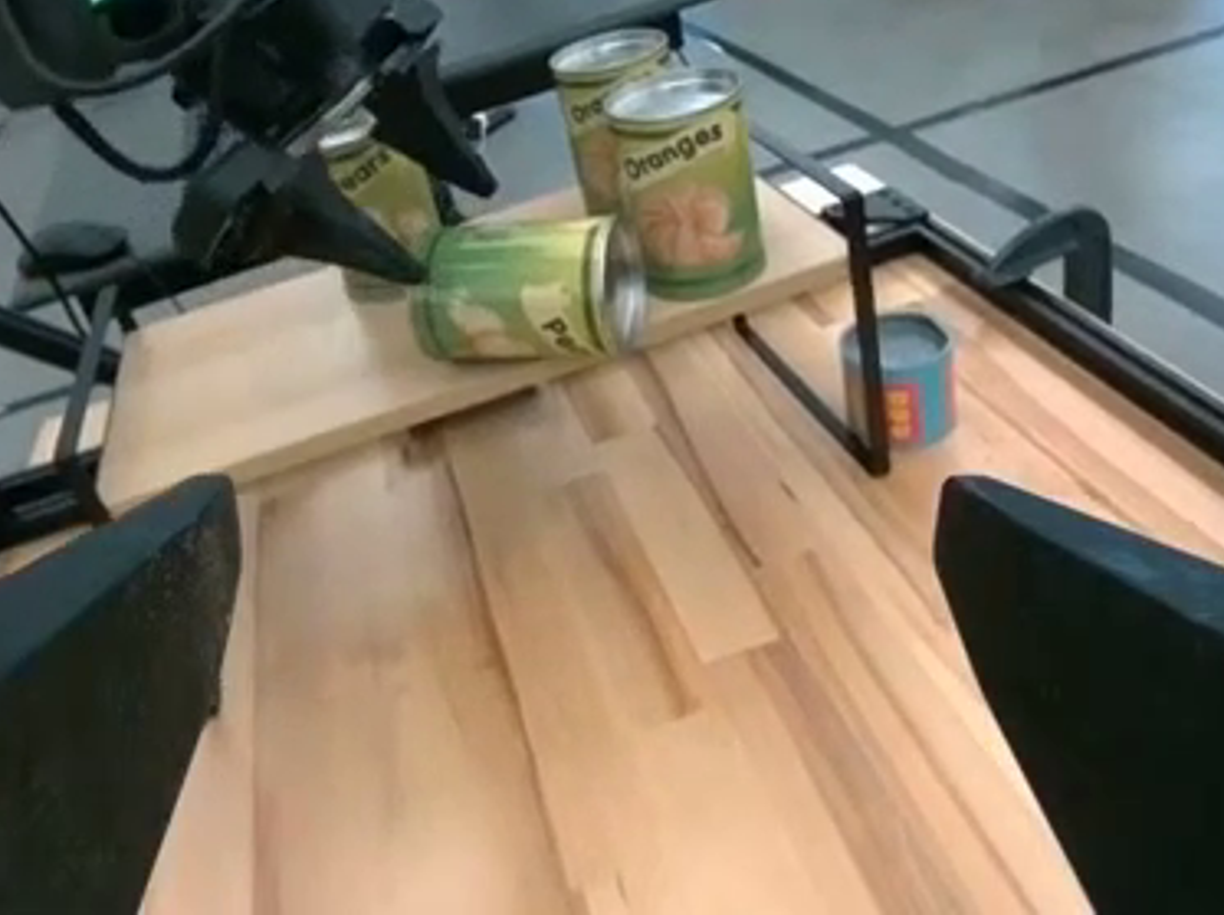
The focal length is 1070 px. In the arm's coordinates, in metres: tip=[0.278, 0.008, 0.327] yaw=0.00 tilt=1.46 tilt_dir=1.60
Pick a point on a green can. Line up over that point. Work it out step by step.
Green can: at (677, 113)
Where the gripper would land: below the image
Offset right in the image ≈ 0.050 m
Offset up in the image ≈ 0.404 m
Image right, in the arm's axes = (cos(yaw), sin(yaw)) = (cos(0.00), sin(0.00)) = (1.000, 0.000)
Image up, in the arm's axes = (-sin(yaw), cos(yaw)) = (0.000, 1.000)
Move = offset right × image right + offset up × image up = 0.050 × (1.000, 0.000) + 0.404 × (0.000, 1.000) = (0.050, 0.404) m
Goal = tip + move = (0.278, 0.008) + (0.050, 0.404) = (0.328, 0.412) m
Distance to move = √(0.050² + 0.404²) = 0.407 m
Lined up before the move (within 0.02 m)? 0.407 ≥ 0.02, so no
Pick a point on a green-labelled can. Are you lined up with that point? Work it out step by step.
Green-labelled can: at (529, 293)
Where the gripper would land: below the image
Offset right in the image ≈ -0.034 m
Offset up in the image ≈ 0.355 m
Image right, in the arm's axes = (cos(yaw), sin(yaw)) = (cos(0.00), sin(0.00)) = (1.000, 0.000)
Image up, in the arm's axes = (-sin(yaw), cos(yaw)) = (0.000, 1.000)
Move = offset right × image right + offset up × image up = -0.034 × (1.000, 0.000) + 0.355 × (0.000, 1.000) = (-0.034, 0.355) m
Goal = tip + move = (0.278, 0.008) + (-0.034, 0.355) = (0.244, 0.363) m
Distance to move = √((-0.034)² + 0.355²) = 0.357 m
Lined up (within 0.02 m)? 0.357 ≥ 0.02, so no
